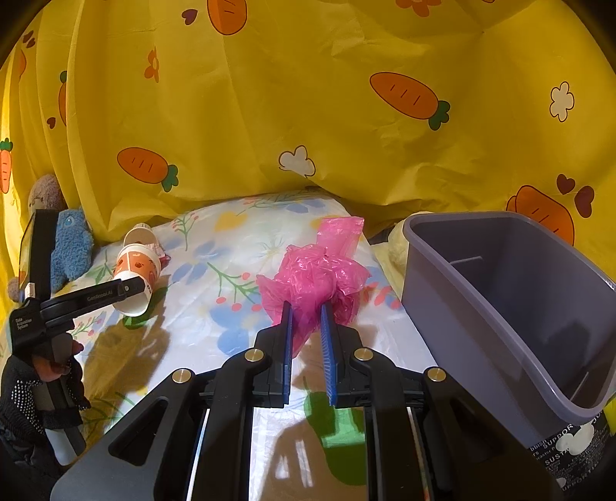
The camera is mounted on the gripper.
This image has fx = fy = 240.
closer to camera: the crumpled pink plastic bag near <316, 278> or the spot at <416, 155>?
=> Weighing the crumpled pink plastic bag near <316, 278> against the spot at <416, 155> for camera distance, the nearer is the crumpled pink plastic bag near <316, 278>.
Which of these is closer to the viewer: the spot at <460, 365> or the yellow carrot-print curtain near <308, 96>?
=> The spot at <460, 365> and the yellow carrot-print curtain near <308, 96> differ in depth, and the closer of them is the spot at <460, 365>.
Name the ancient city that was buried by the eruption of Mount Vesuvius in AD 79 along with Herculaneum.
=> Pompeii was buried along with Herculaneum.
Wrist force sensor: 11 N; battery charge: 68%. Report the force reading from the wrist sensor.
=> 11 N
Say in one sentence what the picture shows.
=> The picture shows a black gripper over a flowery cloth with a pink plastic bag and a paper cup, beside a bin and in front of a yellow curtain.
If you measured straight from the yellow carrot-print curtain near <308, 96> to the spot at <143, 111> with a ruler, what would you get (mm)? No need to be exact.
=> A straight line from the yellow carrot-print curtain near <308, 96> to the spot at <143, 111> would be 343 mm long.
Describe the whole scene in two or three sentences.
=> A black two-jawed gripper reaches over a floral cloth towards a crumpled pink plastic bag, with a greyish-purple bin on the right. A patterned paper cup and fuzzy plush items are on the left, where a hand holds a black and grey handheld device. A yellow curtain printed with carrots, hearts and flowers hangs behind everything.
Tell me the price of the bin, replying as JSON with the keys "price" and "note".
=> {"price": null, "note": "The price of the bin can't be told from the photo."}
depth check: the spot at <341, 265> vs the spot at <278, 162>, which is farther
=> Looking at the spot at <341, 265> and the spot at <278, 162>, the one further back is the spot at <278, 162>.
